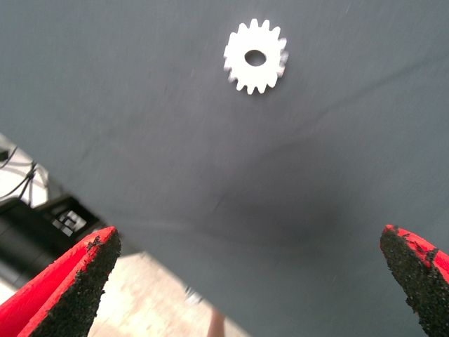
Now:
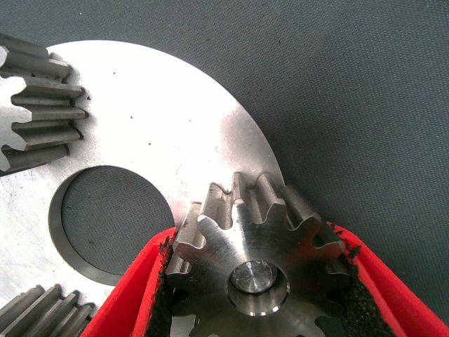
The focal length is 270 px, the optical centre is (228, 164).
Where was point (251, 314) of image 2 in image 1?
out of view
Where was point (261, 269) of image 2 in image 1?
out of view
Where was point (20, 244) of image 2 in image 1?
out of view
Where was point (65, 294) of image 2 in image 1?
out of view
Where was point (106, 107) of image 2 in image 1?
out of view
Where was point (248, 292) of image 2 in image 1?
out of view
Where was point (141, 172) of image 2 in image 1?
out of view
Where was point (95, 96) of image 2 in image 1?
out of view
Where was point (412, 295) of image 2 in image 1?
on the gripper
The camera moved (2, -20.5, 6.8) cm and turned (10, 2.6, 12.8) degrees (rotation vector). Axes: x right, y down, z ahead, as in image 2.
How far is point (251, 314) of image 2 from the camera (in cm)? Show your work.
In image 1: out of view, so can't triangulate
Depth ≈ 7.3 cm
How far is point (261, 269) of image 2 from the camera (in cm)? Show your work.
In image 1: out of view, so can't triangulate
Depth ≈ 7.6 cm
